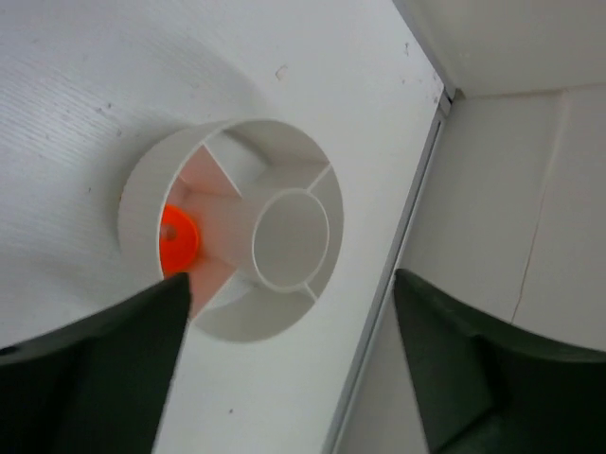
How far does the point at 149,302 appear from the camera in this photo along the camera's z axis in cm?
10.9

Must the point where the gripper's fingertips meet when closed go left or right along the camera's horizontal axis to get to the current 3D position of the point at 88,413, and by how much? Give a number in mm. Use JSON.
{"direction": "left", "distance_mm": 41}

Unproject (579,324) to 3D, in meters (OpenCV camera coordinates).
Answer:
(0.318, 0.111, 0.430)

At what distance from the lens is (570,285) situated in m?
0.45

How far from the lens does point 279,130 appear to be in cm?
25.5

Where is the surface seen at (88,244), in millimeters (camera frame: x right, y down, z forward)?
(-150, 10, 257)

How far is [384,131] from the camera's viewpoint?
1.552 feet

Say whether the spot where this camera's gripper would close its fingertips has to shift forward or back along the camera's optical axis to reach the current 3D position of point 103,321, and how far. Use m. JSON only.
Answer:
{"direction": "back", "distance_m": 0.055}

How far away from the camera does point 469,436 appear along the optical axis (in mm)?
81

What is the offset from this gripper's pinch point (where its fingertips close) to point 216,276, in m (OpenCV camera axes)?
(-0.050, 0.010, 0.086)

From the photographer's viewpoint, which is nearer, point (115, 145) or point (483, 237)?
point (115, 145)

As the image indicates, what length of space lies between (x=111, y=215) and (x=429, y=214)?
0.47 m

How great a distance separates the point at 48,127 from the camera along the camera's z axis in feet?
0.76

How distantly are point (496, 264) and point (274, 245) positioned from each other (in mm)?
371

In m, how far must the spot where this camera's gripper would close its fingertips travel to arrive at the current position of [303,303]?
0.14

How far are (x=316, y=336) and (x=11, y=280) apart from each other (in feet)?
0.99

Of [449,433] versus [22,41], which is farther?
[22,41]

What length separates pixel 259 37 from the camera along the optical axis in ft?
1.07

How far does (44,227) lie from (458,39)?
1.768 feet

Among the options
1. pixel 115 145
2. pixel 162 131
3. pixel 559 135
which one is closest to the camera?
pixel 115 145

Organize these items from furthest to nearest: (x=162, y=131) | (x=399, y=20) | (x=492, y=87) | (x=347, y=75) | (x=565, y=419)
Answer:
(x=492, y=87) → (x=399, y=20) → (x=347, y=75) → (x=162, y=131) → (x=565, y=419)

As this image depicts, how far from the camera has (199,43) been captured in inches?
11.42

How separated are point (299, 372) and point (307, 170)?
25.2 cm

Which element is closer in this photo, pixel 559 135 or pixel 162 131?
pixel 162 131

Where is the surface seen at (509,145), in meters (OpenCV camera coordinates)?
(0.306, -0.127, 0.555)

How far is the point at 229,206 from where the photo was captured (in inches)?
9.13

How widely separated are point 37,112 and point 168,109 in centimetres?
8.4
